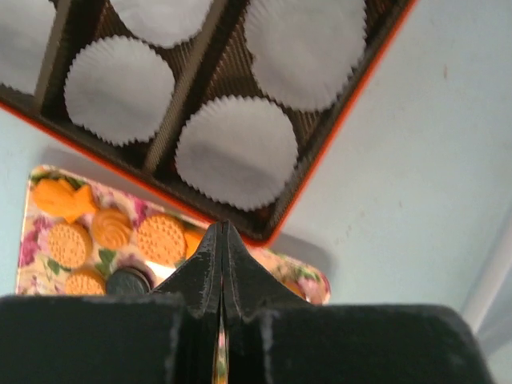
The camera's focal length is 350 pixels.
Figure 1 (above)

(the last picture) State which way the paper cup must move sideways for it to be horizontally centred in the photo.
Right.
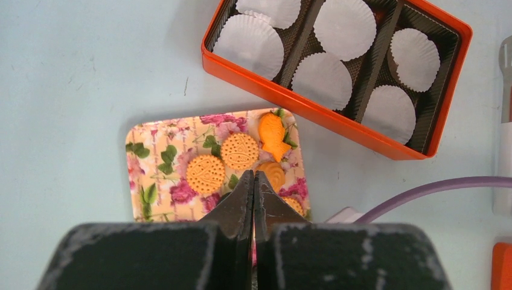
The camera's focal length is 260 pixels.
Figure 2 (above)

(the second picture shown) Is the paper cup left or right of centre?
Right.
